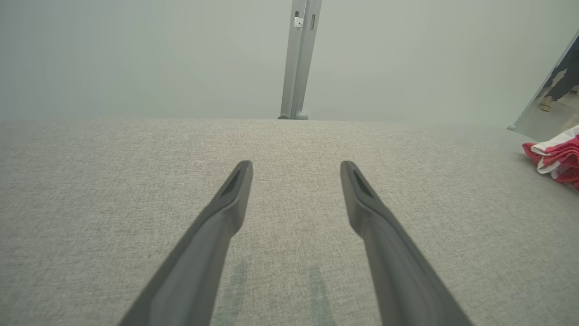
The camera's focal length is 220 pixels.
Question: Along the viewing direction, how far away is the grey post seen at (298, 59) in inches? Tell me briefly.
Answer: That's 23.3 inches.

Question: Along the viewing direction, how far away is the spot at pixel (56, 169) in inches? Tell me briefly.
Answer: That's 7.4 inches.

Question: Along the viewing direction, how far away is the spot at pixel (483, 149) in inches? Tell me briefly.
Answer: That's 13.6 inches.

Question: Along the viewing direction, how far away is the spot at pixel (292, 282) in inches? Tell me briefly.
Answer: That's 5.4 inches.

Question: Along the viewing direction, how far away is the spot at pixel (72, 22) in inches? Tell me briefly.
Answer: That's 17.1 inches.

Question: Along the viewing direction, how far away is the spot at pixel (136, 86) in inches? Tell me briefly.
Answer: That's 20.9 inches.

